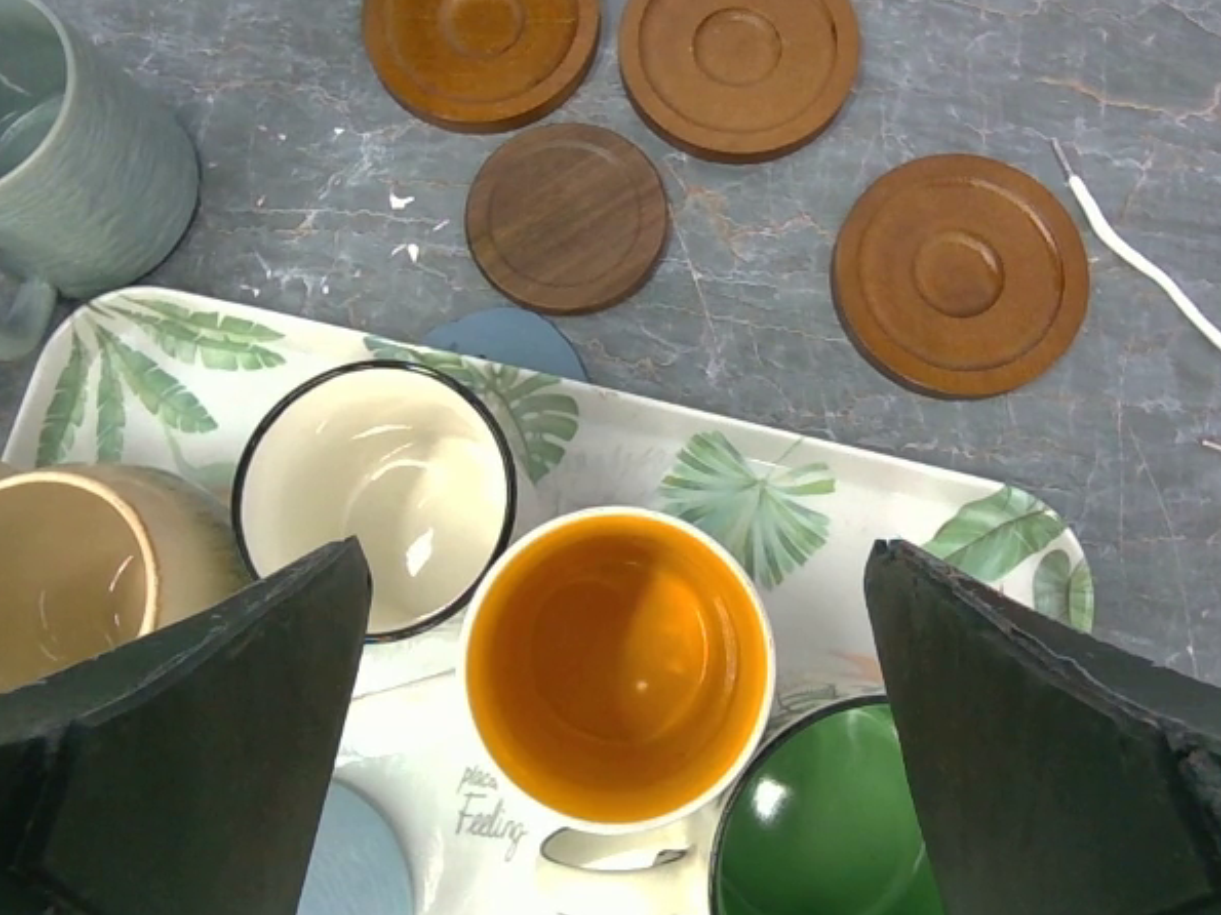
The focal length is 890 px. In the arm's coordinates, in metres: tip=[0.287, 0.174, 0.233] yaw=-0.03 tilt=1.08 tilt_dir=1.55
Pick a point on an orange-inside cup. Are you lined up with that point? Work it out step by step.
Orange-inside cup: pixel (618, 641)
Going straight down, the gripper lands at: (627, 601)
Offset right in the image ~ -0.004 m
Offset up in the image ~ -0.015 m
Image right, in the arm's axes = (cos(yaw), sin(yaw)) = (cos(-0.03), sin(-0.03)) = (1.000, -0.030)
Image up, in the arm's axes = (-sin(yaw), cos(yaw)) = (0.030, 1.000)
Move = offset right * image right + offset up * image up = -0.004 * (1.000, -0.030) + (-0.015) * (0.030, 1.000) = (-0.004, -0.015) m
Goal = tip + move = (0.287, 0.174) + (-0.004, -0.015) = (0.283, 0.159) m
Length of the move = sqrt((-0.004)**2 + (-0.015)**2) = 0.016 m
Lined up (within 0.02 m)? 0.016 < 0.02, so yes
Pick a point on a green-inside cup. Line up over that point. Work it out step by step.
Green-inside cup: pixel (823, 881)
Going straight down, the gripper lands at: (627, 601)
Offset right in the image ~ 0.075 m
Offset up in the image ~ -0.105 m
Image right, in the arm's axes = (cos(yaw), sin(yaw)) = (cos(-0.03), sin(-0.03)) = (1.000, -0.030)
Image up, in the arm's axes = (-sin(yaw), cos(yaw)) = (0.030, 1.000)
Move = offset right * image right + offset up * image up = 0.075 * (1.000, -0.030) + (-0.105) * (0.030, 1.000) = (0.072, -0.107) m
Goal = tip + move = (0.287, 0.174) + (0.072, -0.107) = (0.359, 0.067) m
Length of the move = sqrt(0.072**2 + (-0.107)**2) = 0.129 m
Lined up already (within 0.02 m)? 0.129 >= 0.02, so no
